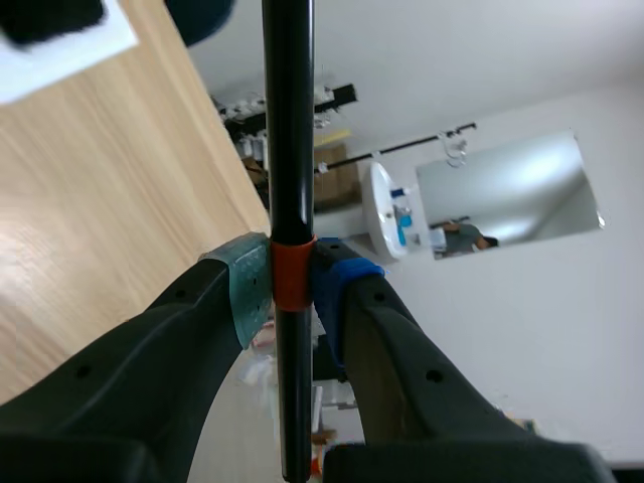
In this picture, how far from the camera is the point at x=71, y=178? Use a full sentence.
Seen from the camera, the point at x=71, y=178 lies at a depth of 12.9 inches.
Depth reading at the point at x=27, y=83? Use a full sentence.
The distance from the camera to the point at x=27, y=83 is 8.7 inches.
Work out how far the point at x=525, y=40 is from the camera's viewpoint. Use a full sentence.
Looking through the camera, the point at x=525, y=40 is about 72.1 inches away.
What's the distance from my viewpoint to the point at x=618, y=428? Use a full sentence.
From where the picture was taken, the point at x=618, y=428 is about 80.5 inches away.
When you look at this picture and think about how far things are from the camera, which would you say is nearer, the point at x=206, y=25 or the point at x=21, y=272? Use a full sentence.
Depth-wise, of the point at x=206, y=25 and the point at x=21, y=272, the nearer is the point at x=21, y=272.
